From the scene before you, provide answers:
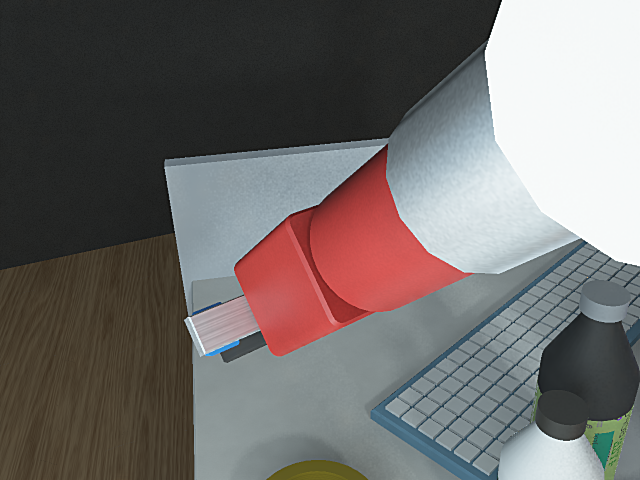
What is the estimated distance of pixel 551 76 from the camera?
99 mm

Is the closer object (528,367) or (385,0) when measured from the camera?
(528,367)

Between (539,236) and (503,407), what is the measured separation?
0.520 meters

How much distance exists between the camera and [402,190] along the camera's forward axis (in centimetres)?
15.9

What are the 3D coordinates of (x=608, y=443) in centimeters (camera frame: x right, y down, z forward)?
(20.0, 14.1, 47.8)

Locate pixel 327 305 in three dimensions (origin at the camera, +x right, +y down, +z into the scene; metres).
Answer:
(0.002, 0.020, 0.205)

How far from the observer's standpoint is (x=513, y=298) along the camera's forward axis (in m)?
0.772

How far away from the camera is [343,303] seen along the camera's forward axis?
0.681ft

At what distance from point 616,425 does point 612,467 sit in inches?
1.88

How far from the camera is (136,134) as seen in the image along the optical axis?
2.500m

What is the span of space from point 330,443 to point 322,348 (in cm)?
13.2

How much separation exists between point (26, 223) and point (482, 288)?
6.917 feet

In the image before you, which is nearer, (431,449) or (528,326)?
(431,449)

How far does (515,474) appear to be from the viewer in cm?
43.2

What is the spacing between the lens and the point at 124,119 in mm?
2458

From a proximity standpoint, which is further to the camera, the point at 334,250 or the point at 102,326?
the point at 102,326

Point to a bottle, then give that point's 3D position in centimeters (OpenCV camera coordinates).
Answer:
[596,368], at (18.2, 8.5, 45.4)

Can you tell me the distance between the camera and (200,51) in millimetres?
2446
